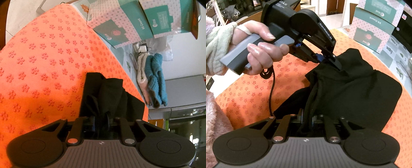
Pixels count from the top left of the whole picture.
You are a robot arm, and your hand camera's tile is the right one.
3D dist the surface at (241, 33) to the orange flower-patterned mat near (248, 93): 17.1 centimeters.
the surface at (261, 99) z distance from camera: 22.2 centimeters.
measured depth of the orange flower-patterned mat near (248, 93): 23.0 centimeters.
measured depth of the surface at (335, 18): 214.6 centimeters.
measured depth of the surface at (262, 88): 23.6 centimeters.
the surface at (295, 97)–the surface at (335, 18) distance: 291.4 centimeters.
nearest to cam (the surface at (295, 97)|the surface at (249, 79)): The surface at (295, 97).
